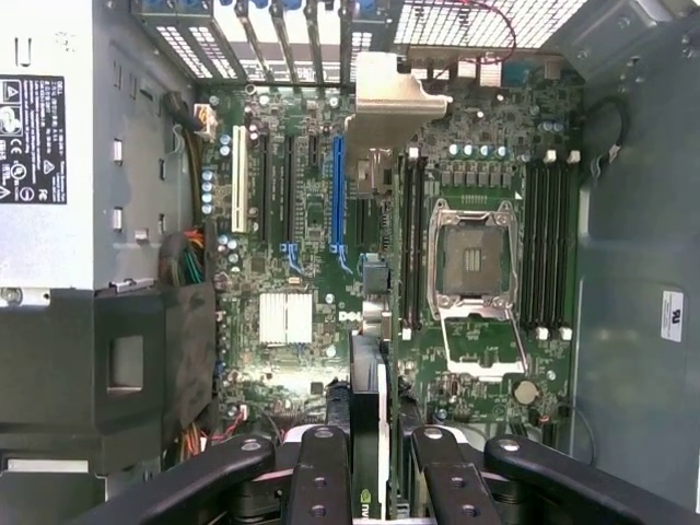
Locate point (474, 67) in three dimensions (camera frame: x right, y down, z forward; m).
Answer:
(0.098, -0.156, 0.334)

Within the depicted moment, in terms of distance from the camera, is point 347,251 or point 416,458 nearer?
point 416,458

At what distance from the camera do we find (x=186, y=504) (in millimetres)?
79

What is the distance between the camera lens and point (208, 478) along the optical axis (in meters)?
0.08

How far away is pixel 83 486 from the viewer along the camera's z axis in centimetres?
23.7

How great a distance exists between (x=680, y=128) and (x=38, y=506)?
1.410ft

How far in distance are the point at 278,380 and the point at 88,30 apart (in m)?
0.28

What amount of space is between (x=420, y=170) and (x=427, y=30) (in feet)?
0.34

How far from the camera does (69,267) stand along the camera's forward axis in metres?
0.22

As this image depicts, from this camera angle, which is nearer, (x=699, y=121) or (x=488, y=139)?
(x=699, y=121)

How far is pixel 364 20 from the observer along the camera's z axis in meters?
0.25

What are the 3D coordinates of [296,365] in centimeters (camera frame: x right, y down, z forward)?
(-4.5, 8.5, 37.0)

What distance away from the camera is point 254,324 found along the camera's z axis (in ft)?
1.21

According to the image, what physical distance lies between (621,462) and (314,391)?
0.24 m

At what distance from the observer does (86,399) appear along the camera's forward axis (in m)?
0.22

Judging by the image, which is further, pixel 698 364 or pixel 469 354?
pixel 469 354

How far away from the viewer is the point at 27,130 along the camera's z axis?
0.21 m

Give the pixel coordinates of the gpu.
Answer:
(366, 421)
